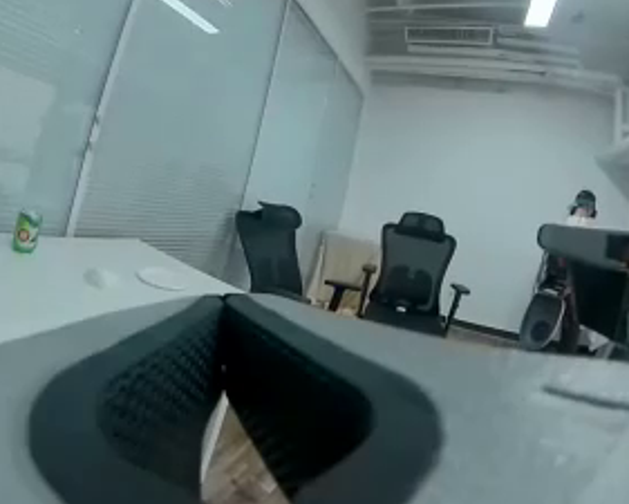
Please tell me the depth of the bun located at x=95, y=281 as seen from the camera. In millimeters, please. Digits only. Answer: 741
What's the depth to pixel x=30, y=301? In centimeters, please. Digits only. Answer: 54.0
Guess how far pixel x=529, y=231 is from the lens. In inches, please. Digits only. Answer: 150.6
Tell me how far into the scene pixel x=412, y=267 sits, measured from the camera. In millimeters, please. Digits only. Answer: 2567
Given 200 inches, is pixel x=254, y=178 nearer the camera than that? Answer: yes
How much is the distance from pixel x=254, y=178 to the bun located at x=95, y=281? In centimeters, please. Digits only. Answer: 141.5
